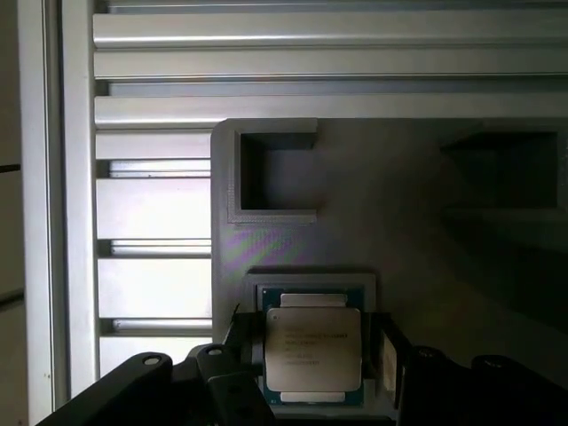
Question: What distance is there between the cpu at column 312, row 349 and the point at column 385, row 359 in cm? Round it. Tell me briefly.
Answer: They're about 3 cm apart.

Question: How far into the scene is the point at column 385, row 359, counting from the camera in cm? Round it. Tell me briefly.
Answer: 13 cm.

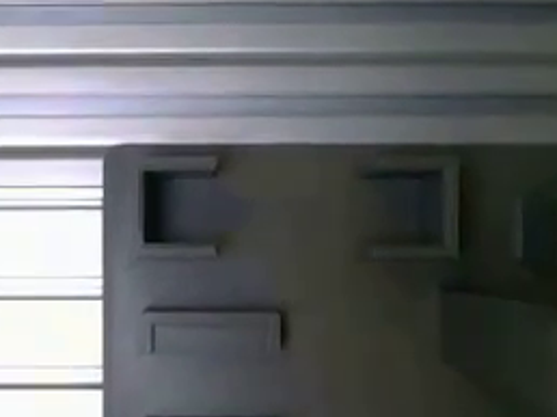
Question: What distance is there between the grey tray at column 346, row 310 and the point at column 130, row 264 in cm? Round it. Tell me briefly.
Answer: They're about 9 cm apart.

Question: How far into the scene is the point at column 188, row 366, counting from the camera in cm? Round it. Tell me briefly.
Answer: 36 cm.

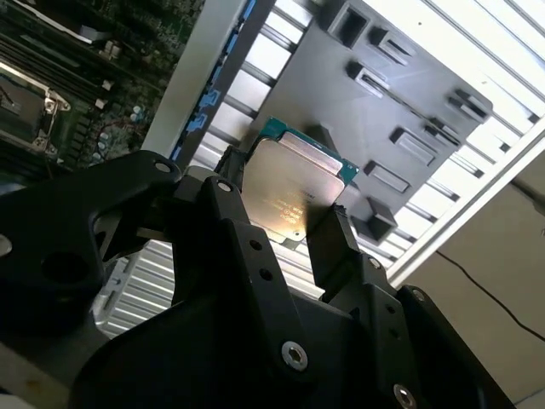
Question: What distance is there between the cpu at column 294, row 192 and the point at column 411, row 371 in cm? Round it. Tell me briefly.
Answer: They're about 8 cm apart.

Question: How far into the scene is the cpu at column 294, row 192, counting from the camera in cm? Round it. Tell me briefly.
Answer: 14 cm.

